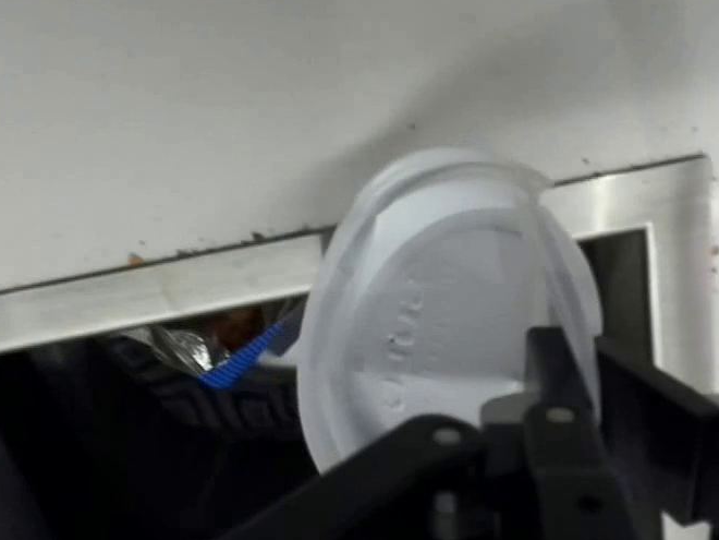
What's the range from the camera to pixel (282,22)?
0.193 m.
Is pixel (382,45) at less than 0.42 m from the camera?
Yes.
